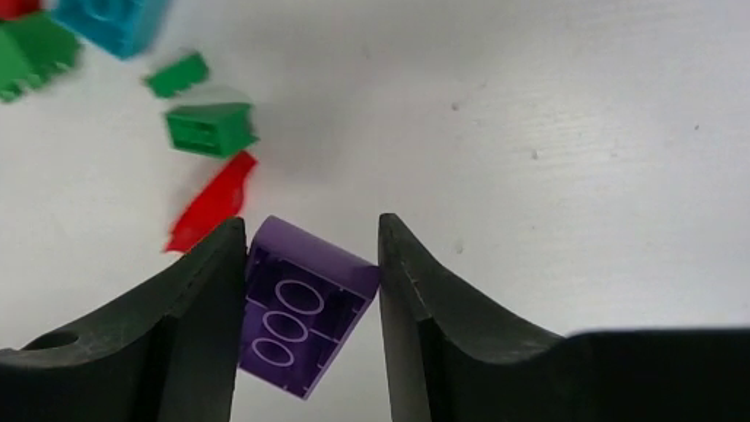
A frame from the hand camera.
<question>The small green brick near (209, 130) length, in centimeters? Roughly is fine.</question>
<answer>Best guess, 3 cm.</answer>
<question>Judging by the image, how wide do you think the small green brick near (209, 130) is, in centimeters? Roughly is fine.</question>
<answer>About 2 cm.</answer>
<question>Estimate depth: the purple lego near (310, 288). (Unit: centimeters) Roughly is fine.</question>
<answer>Looks like 14 cm.</answer>
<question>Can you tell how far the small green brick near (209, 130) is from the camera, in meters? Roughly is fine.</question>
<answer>Maybe 0.22 m.</answer>
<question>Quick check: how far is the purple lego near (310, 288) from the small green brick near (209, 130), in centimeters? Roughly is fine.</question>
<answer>I'd say 10 cm.</answer>
